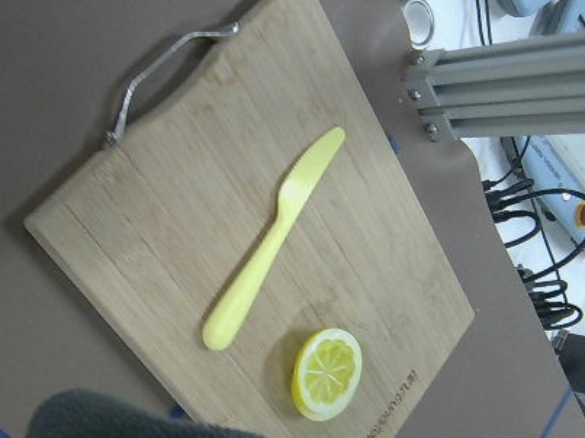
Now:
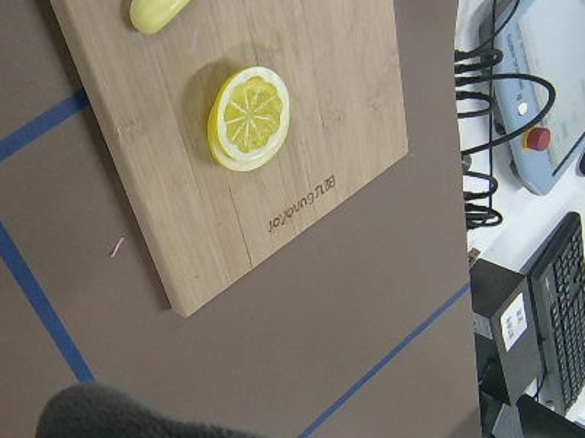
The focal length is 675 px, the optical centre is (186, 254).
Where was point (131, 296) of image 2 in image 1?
out of view
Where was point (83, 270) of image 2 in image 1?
out of view
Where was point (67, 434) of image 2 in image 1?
on the gripper
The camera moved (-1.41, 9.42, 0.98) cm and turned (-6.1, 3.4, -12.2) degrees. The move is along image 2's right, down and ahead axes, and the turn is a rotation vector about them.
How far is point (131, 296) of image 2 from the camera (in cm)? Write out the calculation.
Same point in image 1: out of view, so can't triangulate
Depth ≈ 45.1 cm
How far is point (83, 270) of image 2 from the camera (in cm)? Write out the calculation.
Same point in image 1: out of view, so can't triangulate
Depth ≈ 42.1 cm
